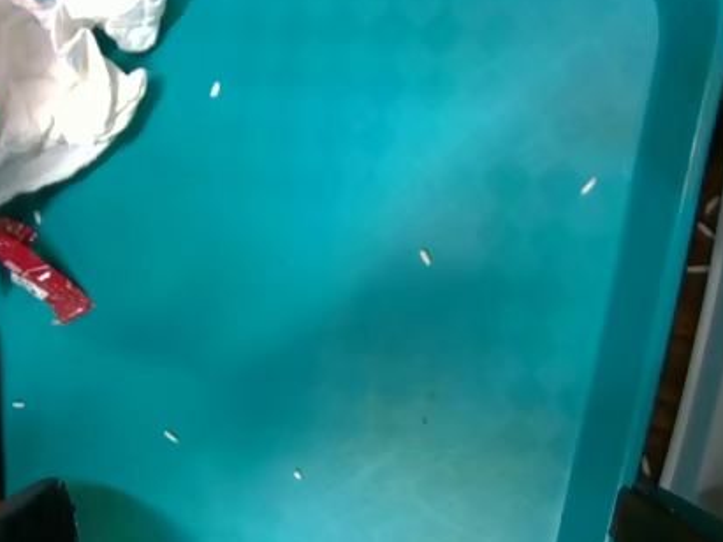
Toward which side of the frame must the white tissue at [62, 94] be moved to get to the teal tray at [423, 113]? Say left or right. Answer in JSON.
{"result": "right"}
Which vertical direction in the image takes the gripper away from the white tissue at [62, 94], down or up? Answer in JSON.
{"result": "down"}
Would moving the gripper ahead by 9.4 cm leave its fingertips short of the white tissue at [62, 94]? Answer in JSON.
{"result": true}
